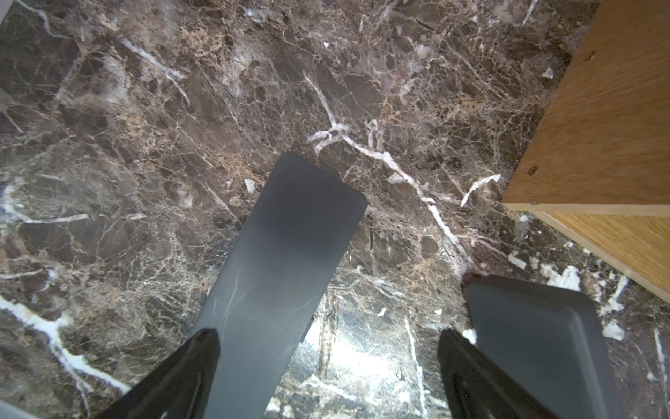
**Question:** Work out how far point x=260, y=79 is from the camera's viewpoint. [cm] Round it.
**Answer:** 18

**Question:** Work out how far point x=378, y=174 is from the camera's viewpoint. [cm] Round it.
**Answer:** 19

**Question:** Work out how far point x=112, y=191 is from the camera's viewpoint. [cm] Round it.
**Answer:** 17

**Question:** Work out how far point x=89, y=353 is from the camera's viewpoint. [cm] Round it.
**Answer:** 17

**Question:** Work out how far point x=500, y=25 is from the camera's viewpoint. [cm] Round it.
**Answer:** 19

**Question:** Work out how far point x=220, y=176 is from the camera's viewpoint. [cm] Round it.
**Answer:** 18

